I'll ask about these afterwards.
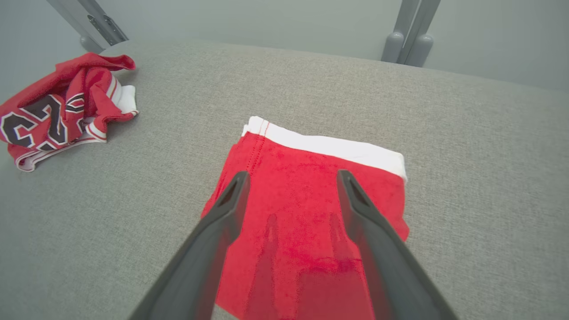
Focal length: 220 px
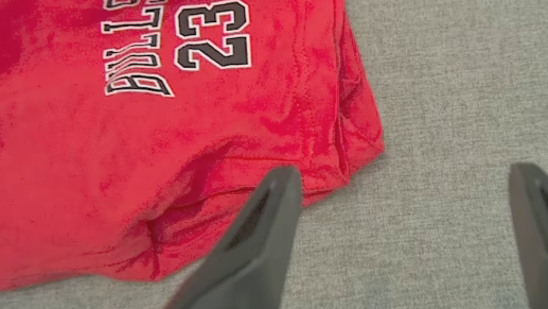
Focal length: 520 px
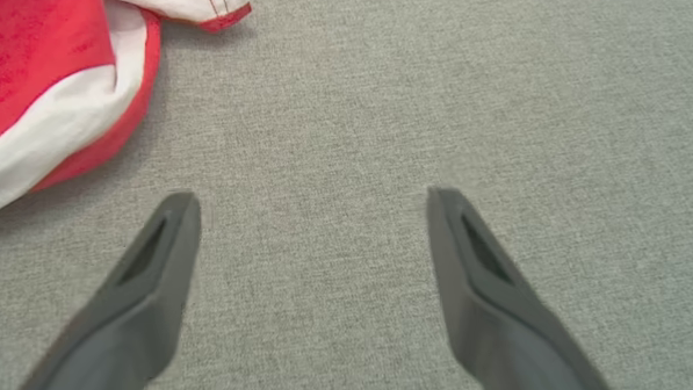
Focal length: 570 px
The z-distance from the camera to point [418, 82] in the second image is 22.3 centimeters.
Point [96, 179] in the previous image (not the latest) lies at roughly 20.3 centimeters from the camera.
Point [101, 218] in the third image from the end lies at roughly 25.5 centimeters from the camera.
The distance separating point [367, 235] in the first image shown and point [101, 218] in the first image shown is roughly 31.0 centimeters.
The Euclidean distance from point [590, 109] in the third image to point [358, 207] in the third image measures 12.5 centimeters.
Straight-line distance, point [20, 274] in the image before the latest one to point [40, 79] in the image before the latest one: 7.9 centimeters.
